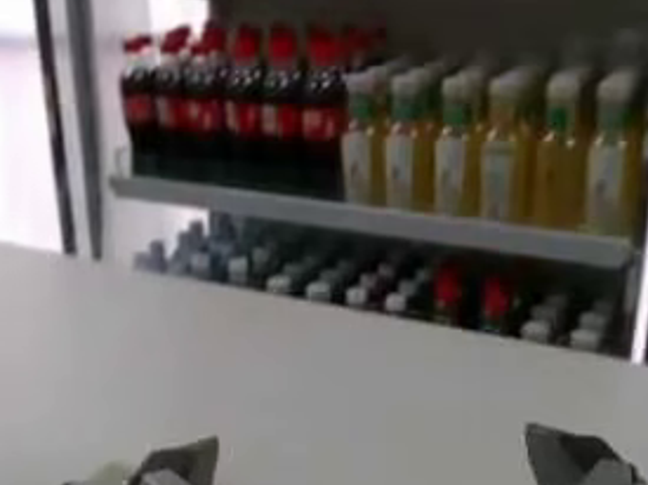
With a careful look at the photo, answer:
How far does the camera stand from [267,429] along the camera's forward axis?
448 millimetres

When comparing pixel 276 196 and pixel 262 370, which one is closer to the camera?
pixel 262 370

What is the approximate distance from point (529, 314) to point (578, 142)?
0.28m

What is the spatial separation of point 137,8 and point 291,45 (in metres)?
0.99

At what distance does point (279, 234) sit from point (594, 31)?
25.68 inches

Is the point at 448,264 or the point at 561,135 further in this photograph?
the point at 448,264

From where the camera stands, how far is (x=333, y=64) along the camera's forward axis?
1178 mm

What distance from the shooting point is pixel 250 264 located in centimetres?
135.7

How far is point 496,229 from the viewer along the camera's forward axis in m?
1.06

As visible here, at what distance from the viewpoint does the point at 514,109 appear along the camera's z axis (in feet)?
3.43

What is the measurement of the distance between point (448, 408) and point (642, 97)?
2.312ft

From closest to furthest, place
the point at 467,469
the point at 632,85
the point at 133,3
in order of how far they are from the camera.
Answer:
the point at 467,469, the point at 632,85, the point at 133,3

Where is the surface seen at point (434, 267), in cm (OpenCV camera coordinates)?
(19.2, 4.4, 132.2)

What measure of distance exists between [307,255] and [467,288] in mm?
333

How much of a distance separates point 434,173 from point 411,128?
0.07 m

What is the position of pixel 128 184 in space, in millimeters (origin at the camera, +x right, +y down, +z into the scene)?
(-340, -99, 1370)

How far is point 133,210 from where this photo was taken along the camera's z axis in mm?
2251

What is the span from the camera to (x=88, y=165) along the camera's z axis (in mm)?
2251

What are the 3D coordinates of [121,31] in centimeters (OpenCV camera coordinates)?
(-53.3, -55.4, 208.6)

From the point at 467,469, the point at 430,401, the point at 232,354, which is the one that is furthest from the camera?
the point at 232,354

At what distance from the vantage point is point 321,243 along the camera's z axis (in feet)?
4.75

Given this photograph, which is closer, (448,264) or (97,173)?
(448,264)

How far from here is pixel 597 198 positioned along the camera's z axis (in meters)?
1.01
